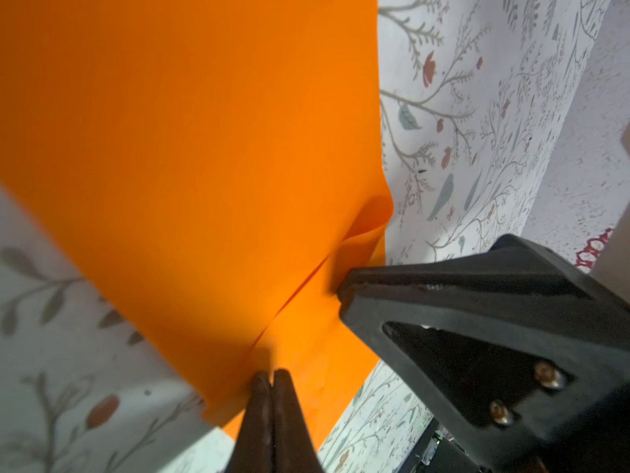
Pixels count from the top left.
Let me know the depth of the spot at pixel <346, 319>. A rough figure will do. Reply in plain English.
The spot at pixel <346, 319> lies at roughly 10 centimetres from the camera.

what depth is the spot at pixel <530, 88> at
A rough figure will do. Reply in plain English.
Looking through the camera, the spot at pixel <530, 88> is about 25 centimetres away.

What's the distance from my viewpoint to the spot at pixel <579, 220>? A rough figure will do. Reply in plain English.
The spot at pixel <579, 220> appears at a camera distance of 54 centimetres.

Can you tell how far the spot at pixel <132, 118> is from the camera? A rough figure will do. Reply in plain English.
The spot at pixel <132, 118> is at a depth of 4 centimetres.

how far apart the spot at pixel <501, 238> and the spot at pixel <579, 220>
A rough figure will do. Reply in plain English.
The segment joining the spot at pixel <501, 238> and the spot at pixel <579, 220> has a length of 54 centimetres.

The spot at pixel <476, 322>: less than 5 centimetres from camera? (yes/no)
no

